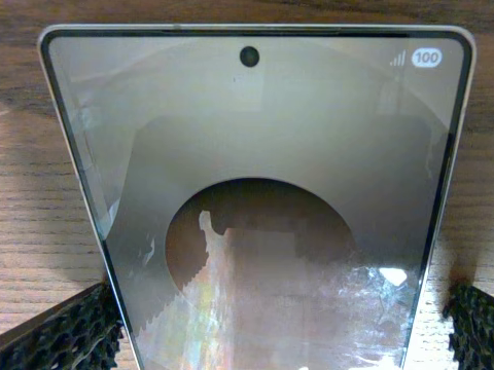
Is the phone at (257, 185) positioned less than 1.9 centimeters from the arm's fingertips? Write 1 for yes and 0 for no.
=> 0
